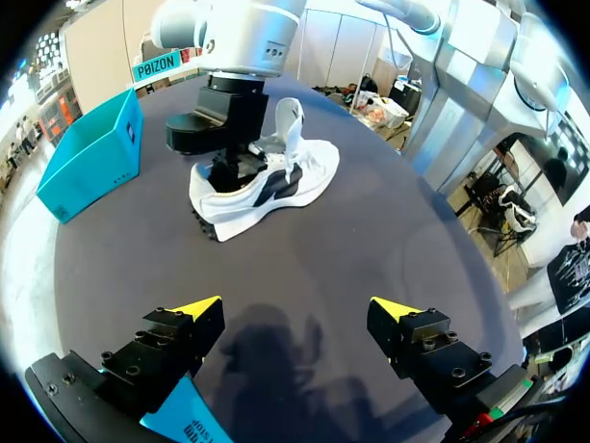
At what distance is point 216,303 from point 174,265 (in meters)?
0.235

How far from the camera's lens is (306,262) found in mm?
308

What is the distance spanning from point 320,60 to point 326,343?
275.8 cm

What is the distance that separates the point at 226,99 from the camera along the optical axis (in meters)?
0.170

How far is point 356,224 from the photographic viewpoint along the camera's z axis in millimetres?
355

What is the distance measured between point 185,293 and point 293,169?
0.253m

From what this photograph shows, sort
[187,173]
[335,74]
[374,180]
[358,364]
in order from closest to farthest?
[358,364]
[187,173]
[374,180]
[335,74]

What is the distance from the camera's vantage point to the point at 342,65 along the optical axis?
2.074 metres

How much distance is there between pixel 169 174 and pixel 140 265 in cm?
20.9

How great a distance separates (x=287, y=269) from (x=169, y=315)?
23.6cm

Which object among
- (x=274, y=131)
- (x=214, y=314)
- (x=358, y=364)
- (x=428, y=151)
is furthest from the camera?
(x=428, y=151)

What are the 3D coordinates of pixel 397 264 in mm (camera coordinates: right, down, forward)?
(178, 75, 319)

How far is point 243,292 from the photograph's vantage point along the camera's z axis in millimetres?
273

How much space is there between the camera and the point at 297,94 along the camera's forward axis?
0.635 meters

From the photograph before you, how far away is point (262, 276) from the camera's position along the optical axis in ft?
0.949

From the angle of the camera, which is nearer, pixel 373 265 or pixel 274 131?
pixel 373 265

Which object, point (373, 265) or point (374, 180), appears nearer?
point (373, 265)

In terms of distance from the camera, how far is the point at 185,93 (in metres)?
0.619

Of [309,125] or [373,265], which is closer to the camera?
[373,265]

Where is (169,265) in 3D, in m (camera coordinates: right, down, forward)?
(-0.202, 0.070, 0.279)

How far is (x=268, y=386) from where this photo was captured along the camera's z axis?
20.3 centimetres

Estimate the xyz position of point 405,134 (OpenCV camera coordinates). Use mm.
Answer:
(1387, -1101, 2121)

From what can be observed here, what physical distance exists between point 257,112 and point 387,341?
23.9 cm
